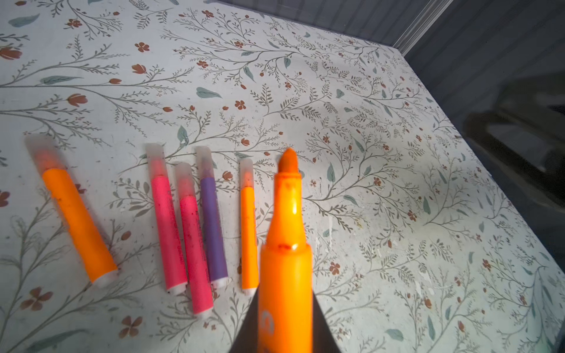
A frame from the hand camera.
Question: Estimate the distance from the camera to the spot at pixel (x=100, y=39).
[A] 0.112 m [B] 0.165 m [C] 0.243 m
Answer: [C] 0.243 m

Question: How far off is the spot at pixel (x=153, y=49) from whoever took this picture?
[A] 0.079 m [B] 0.145 m [C] 0.267 m [D] 0.043 m
Answer: [C] 0.267 m

Question: How big is the depth gap between the spot at pixel (x=327, y=172) and the spot at pixel (x=336, y=323)?
[A] 0.087 m [B] 0.041 m [C] 0.020 m [D] 0.185 m
Answer: [A] 0.087 m

Question: how far apart the spot at pixel (x=327, y=172) and the spot at pixel (x=336, y=323)
[A] 0.172 m [B] 0.416 m [C] 0.267 m
Answer: [A] 0.172 m

Question: What is the direct line distance between the spot at pixel (x=153, y=49) and the spot at pixel (x=162, y=298)?
[A] 0.285 m [B] 0.403 m
Answer: [A] 0.285 m

